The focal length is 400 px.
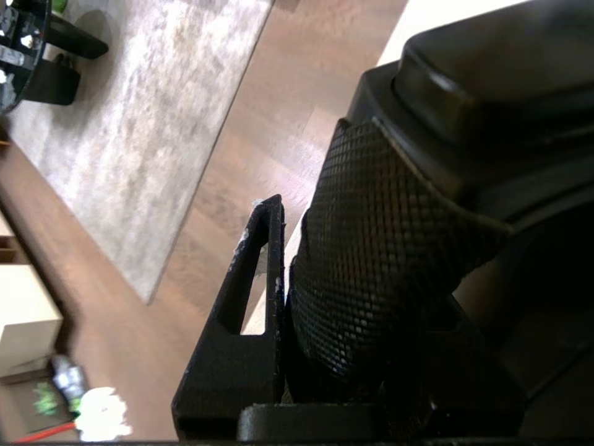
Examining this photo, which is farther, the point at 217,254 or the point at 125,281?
the point at 125,281

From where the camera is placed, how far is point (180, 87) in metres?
2.018

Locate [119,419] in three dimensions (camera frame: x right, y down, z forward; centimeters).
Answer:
(-95.4, 105.7, 210.6)

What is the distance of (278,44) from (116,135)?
120.0 centimetres

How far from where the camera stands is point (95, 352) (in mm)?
2320

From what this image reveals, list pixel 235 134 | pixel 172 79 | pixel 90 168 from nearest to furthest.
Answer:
pixel 235 134, pixel 172 79, pixel 90 168

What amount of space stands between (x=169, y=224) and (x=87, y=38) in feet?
4.381

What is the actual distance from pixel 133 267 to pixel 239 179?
2.834 ft

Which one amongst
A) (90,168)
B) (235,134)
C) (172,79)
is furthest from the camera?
(90,168)

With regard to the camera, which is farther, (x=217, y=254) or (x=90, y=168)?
(x=90, y=168)

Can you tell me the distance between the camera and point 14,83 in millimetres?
2158

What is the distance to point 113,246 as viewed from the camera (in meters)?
2.258

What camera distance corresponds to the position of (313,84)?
1547mm

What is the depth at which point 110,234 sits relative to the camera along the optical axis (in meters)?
2.282

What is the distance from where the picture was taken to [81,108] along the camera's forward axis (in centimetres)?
256.4

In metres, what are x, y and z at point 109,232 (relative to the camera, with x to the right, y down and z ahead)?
(-1.091, 0.055, 2.292)

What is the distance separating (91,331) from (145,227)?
797 mm

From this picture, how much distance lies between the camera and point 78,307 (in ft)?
8.058

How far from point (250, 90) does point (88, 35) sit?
1.365 metres

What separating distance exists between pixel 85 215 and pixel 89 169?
291 mm

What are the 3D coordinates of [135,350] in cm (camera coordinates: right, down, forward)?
(-86.0, 67.9, 209.2)

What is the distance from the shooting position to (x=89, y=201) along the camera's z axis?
243.9 centimetres

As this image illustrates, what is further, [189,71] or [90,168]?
[90,168]
